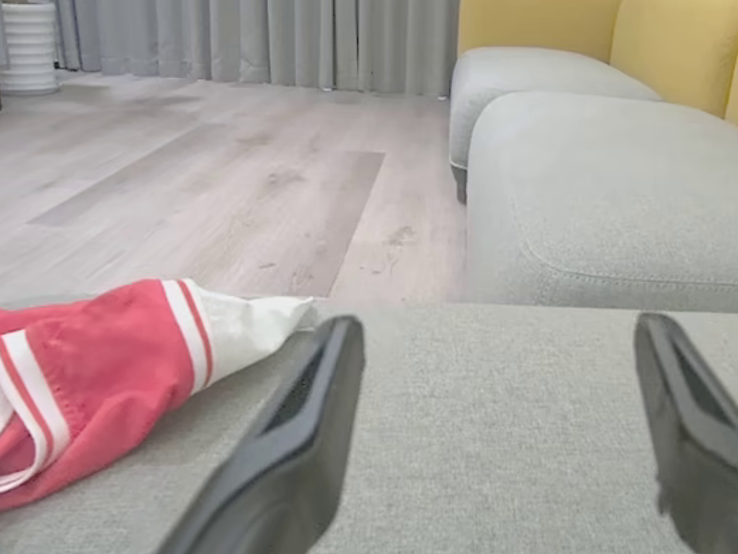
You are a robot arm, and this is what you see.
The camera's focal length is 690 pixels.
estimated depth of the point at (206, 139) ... 2.50m
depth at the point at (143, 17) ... 3.64m
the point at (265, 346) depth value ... 0.37m
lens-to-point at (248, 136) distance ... 2.57m
